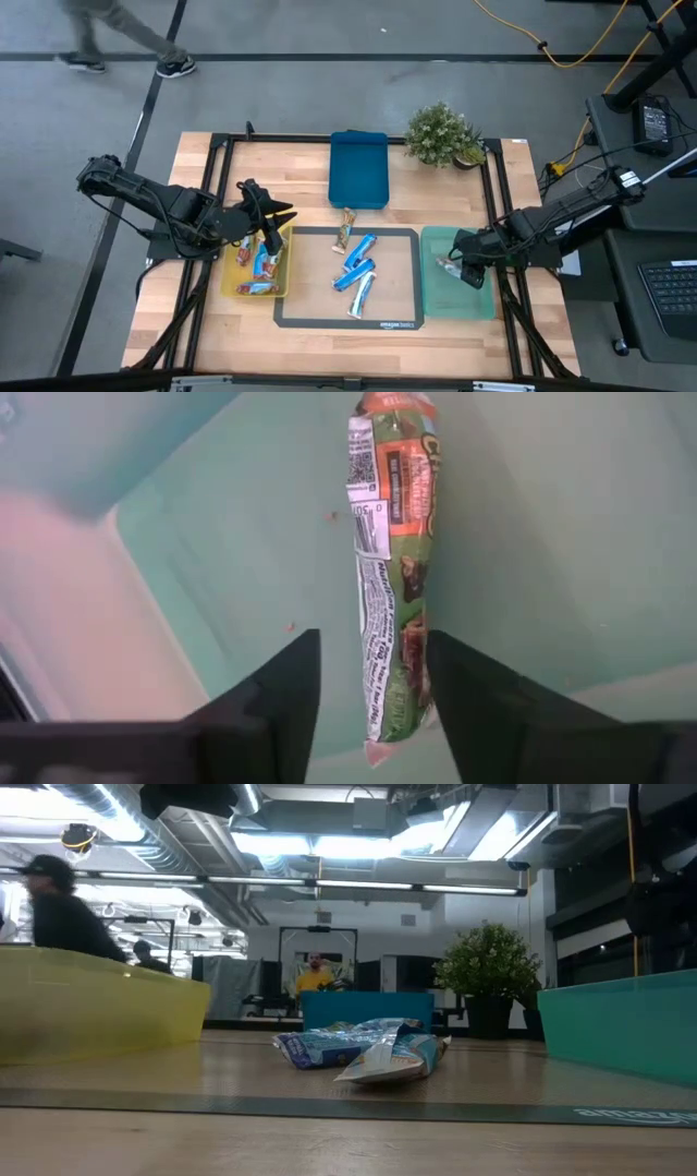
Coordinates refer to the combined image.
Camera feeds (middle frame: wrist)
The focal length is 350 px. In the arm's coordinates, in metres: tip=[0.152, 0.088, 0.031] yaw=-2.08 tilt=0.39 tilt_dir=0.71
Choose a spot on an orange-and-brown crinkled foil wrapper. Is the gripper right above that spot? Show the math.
Orange-and-brown crinkled foil wrapper: pixel (394, 565)
Spot straight below the gripper: (392, 630)
Error right in the picture ≈ 0.000 m
Error up in the picture ≈ 0.023 m
Picture right, in the arm's axes = (cos(yaw), sin(yaw)) = (cos(-2.08), sin(-2.08)) = (-0.487, -0.873)
Picture up, in the arm's axes = (-sin(yaw), cos(yaw)) = (0.873, -0.487)
Move = error right · picture right + error up · picture up = 0.000 · (-0.487, -0.873) + 0.023 · (0.873, -0.487) = (0.020, -0.011) m
Target = tip + move = (0.152, 0.088) + (0.020, -0.011) = (0.172, 0.077) m
Distance to move = √(0.020² + (-0.011)²) = 0.023 m
Lined up (within 0.02 m)? 0.023 ≥ 0.02, so no
